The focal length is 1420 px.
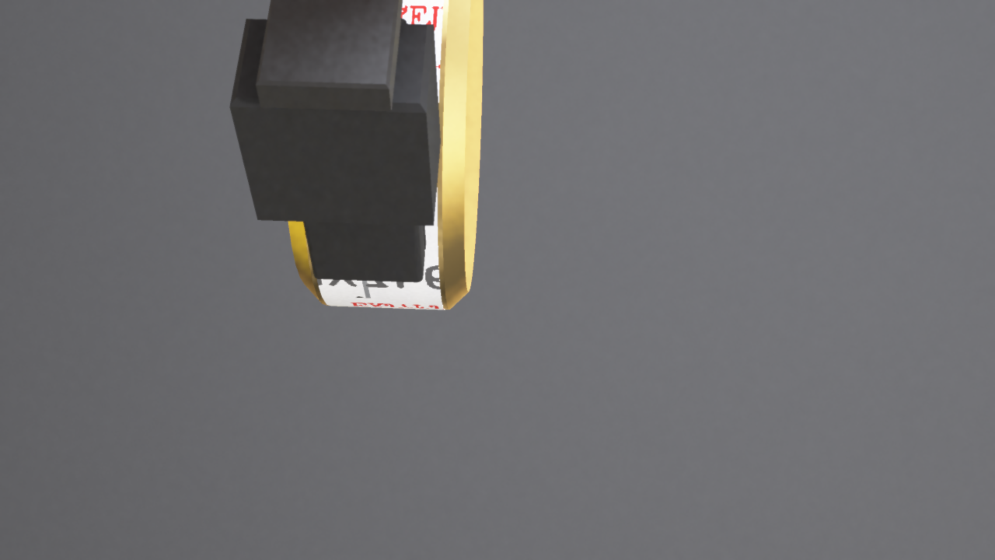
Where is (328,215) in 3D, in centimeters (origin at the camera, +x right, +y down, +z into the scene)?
(-2.8, -1.1, 23.4)

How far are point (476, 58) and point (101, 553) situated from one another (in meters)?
0.309

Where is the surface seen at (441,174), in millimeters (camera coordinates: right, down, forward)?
(-11, -20, 271)

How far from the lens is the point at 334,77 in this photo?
8.09 inches

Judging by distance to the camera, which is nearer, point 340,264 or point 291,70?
point 291,70

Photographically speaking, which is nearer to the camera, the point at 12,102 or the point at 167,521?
the point at 167,521

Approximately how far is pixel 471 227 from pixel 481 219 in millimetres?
313

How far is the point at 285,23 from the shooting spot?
21.1cm

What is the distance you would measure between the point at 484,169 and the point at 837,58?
0.597 ft

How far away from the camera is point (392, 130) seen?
0.215m

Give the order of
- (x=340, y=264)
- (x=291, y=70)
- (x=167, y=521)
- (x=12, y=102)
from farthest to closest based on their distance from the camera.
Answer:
(x=12, y=102), (x=167, y=521), (x=340, y=264), (x=291, y=70)

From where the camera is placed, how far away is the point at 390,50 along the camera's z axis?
209 millimetres

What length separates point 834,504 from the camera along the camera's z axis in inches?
21.66

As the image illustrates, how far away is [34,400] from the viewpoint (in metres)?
0.575

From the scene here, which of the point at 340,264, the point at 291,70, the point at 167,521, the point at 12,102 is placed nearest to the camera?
the point at 291,70

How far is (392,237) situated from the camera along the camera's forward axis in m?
0.258

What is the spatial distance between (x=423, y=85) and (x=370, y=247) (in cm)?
5.5

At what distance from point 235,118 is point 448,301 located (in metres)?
0.094

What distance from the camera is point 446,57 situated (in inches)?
10.56

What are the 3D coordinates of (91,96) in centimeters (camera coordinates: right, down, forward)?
(-19.0, -8.6, 66.7)

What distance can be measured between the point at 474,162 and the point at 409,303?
1.51 inches

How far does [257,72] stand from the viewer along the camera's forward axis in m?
0.214

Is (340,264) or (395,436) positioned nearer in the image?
(340,264)
